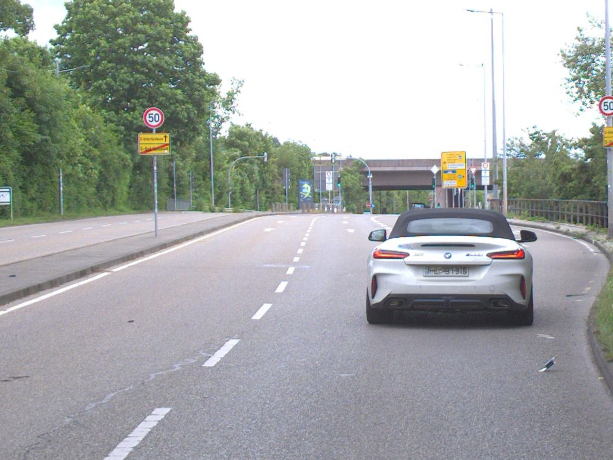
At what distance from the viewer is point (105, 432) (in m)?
11.0

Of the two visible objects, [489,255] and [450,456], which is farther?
[489,255]

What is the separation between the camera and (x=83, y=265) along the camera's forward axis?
28.9 meters

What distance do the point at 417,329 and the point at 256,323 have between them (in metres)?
1.67

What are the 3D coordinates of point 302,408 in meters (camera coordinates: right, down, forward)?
(-0.03, 1.17, 12.09)

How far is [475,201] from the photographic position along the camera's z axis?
20262 mm

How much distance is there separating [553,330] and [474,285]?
1.36m

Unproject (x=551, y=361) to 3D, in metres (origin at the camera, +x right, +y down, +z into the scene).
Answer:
(2.04, 1.09, 15.20)

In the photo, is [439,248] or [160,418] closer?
[160,418]

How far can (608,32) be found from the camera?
63210 millimetres

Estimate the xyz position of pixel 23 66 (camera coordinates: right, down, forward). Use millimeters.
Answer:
(-12235, -7048, 80037)

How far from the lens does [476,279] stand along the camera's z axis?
19113 mm

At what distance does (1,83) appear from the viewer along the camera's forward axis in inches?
3068

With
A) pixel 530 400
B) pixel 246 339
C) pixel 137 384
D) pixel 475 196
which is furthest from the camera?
pixel 475 196

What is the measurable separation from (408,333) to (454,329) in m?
0.64

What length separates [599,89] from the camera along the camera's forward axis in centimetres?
6381

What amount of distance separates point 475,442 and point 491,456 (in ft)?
1.47

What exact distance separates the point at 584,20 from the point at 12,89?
26.8 m

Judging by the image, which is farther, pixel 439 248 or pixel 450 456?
pixel 439 248

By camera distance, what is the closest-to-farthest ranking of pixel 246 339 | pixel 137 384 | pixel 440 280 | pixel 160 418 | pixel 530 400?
pixel 160 418 → pixel 530 400 → pixel 137 384 → pixel 246 339 → pixel 440 280

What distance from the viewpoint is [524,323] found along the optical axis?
19.0 metres

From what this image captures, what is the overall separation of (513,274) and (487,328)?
0.93 m

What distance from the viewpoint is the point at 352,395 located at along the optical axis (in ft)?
42.0
